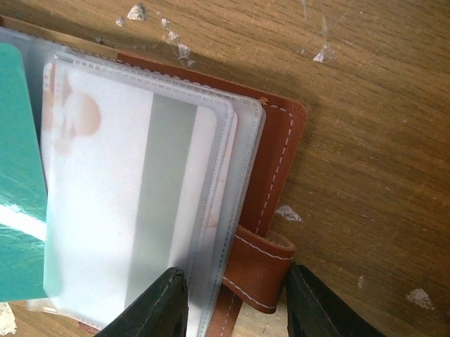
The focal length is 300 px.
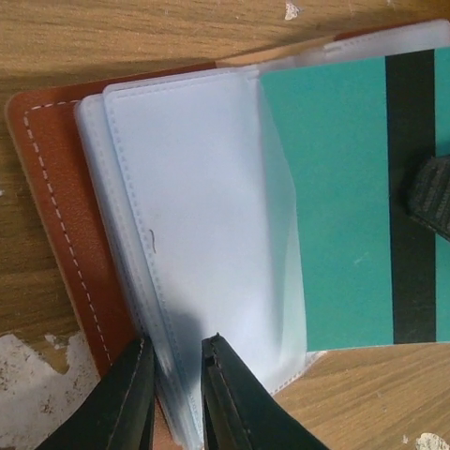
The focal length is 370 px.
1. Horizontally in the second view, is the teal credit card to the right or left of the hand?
right
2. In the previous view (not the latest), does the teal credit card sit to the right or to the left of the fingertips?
left
